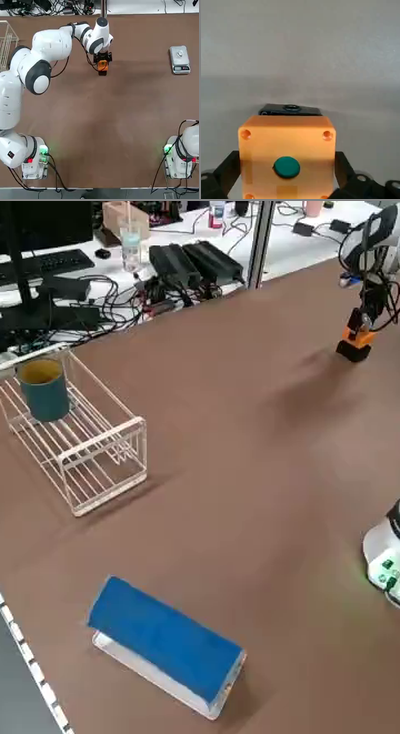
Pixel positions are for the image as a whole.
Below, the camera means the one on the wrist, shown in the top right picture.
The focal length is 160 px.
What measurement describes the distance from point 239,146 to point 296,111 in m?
0.071

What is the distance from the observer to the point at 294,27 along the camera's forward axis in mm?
186

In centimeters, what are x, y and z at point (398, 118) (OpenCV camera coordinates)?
(12.4, 2.4, 20.5)

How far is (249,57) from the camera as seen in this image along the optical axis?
191 mm

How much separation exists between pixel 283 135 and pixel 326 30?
13.1cm

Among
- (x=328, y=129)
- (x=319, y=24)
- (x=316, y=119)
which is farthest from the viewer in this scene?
(x=319, y=24)

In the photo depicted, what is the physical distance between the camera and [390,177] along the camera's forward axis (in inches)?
8.62

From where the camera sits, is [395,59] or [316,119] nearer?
[316,119]

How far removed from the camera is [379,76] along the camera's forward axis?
0.196 metres

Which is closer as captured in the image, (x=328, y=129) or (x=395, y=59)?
(x=328, y=129)

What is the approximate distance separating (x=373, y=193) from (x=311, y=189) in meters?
0.056

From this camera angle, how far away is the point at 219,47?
0.619ft

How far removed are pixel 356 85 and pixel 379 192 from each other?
13.0 cm

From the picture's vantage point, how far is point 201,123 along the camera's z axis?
204 millimetres

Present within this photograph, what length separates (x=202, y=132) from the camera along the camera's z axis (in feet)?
0.677

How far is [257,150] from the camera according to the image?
0.416 feet

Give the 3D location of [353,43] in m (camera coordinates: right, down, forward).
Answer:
(0.062, -0.066, 0.189)
